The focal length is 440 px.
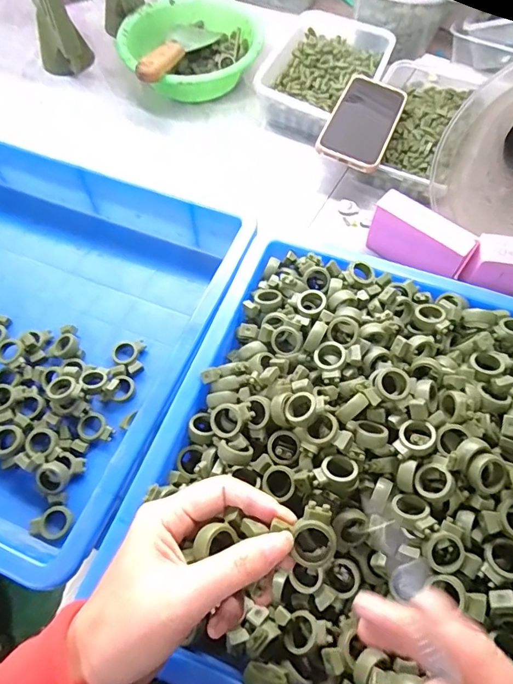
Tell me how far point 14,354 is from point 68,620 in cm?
29.3

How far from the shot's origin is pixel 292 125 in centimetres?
61.0

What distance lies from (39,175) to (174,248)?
7.45 inches

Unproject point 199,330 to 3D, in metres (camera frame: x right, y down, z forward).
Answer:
(-0.051, -0.010, 0.393)

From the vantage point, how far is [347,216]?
55.4cm

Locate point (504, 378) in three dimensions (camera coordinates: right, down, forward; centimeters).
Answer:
(19.3, 2.9, 33.7)

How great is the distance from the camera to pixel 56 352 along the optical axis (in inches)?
17.84

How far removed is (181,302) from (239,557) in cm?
31.5

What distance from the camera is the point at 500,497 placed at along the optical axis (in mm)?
301

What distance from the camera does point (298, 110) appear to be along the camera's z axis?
58.5 cm

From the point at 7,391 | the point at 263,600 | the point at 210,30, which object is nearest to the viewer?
the point at 263,600

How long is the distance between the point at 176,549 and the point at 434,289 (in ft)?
1.03

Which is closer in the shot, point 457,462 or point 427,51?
point 457,462

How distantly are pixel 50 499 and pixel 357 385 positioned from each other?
0.936ft

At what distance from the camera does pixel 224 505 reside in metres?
0.26

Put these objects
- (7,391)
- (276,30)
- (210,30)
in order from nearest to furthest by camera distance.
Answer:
(7,391)
(276,30)
(210,30)

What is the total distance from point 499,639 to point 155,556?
220 millimetres

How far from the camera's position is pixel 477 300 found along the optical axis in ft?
1.32

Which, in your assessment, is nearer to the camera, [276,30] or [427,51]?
[276,30]

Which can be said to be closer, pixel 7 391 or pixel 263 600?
pixel 263 600

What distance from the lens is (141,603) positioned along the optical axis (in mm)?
213

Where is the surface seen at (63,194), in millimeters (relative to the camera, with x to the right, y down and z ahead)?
(-237, -181, 547)

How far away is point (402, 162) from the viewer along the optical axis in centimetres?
57.5
